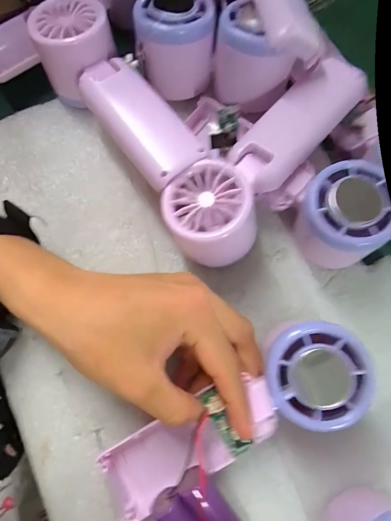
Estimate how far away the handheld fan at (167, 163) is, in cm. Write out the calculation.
Edges: (111, 58), (241, 258)
True size ≈ 16.7 cm
Apparent size = √((241 − 111)² + (258 − 58)²) = 239 px
Focal length ≈ 350 px
Depth = focal length × true size ÷ apparent size = 350 × 16.7 ÷ 239 = 24.5 cm
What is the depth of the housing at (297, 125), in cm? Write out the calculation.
Edges: (351, 65), (247, 176)
True size ≈ 10.3 cm
Apparent size = √((351 − 247)² + (176 − 65)²) = 152 px
Depth = focal length × true size ÷ apparent size = 350 × 10.3 ÷ 152 = 23.7 cm
